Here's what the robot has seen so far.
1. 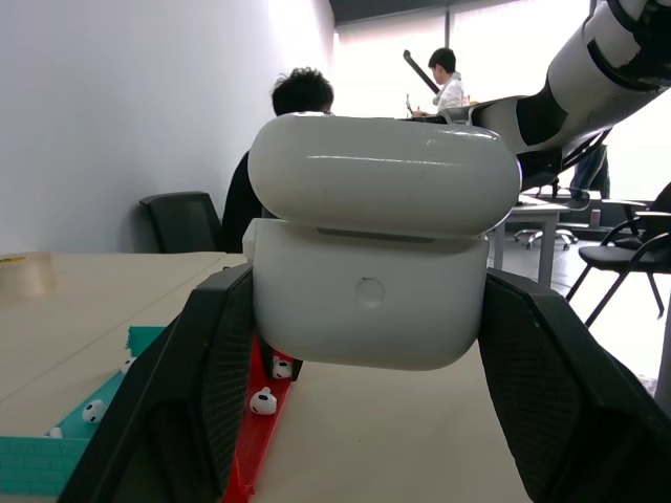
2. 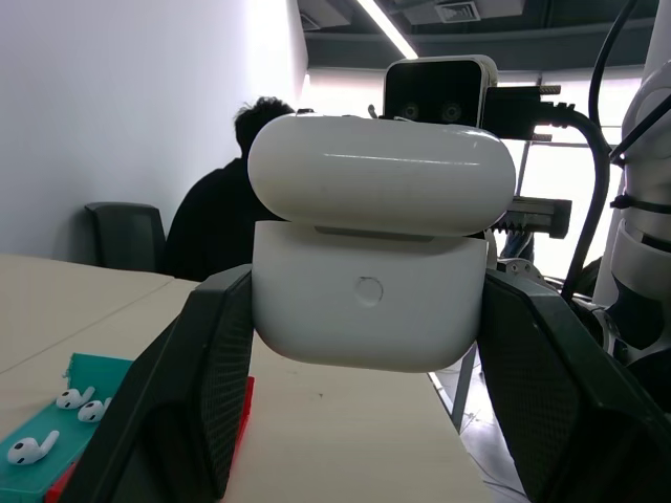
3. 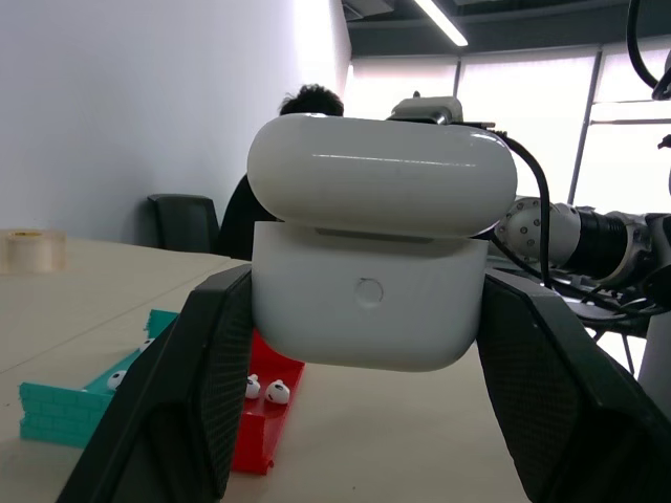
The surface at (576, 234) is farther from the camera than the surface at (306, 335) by 25.0cm.
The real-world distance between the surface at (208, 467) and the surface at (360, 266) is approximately 4.6cm.
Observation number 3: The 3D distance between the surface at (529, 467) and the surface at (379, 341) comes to 3.5cm.
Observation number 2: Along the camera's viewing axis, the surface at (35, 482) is 24.0cm out.
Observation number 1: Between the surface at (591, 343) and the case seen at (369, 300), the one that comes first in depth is the surface at (591, 343).
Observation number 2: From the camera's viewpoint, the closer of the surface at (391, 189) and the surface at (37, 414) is the surface at (391, 189).
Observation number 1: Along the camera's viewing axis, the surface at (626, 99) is 27.1cm out.
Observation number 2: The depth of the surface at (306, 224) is 8.9cm.
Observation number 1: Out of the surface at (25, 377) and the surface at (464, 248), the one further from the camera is the surface at (25, 377).
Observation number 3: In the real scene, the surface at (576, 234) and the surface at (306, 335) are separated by 32.5cm, point to point.
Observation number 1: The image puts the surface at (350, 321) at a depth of 8.7cm.
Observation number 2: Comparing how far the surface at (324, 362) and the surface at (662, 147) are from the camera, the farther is the surface at (662, 147).
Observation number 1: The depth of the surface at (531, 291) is 7.9cm.
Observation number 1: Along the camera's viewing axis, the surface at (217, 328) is 6.8cm out.
